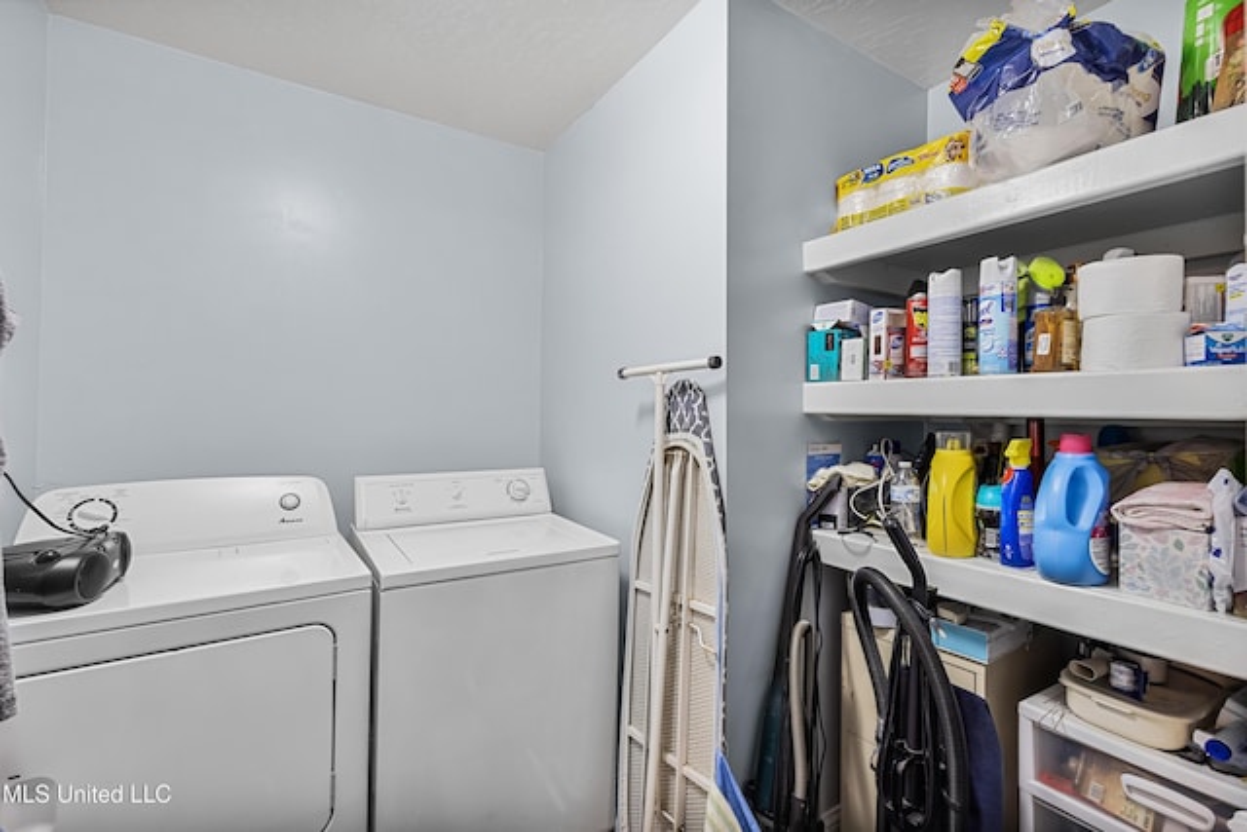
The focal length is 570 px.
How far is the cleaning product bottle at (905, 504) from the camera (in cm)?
142.9
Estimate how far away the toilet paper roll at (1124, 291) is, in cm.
103.1
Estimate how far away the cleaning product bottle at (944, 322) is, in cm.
132.9
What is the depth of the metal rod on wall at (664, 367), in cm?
151.6
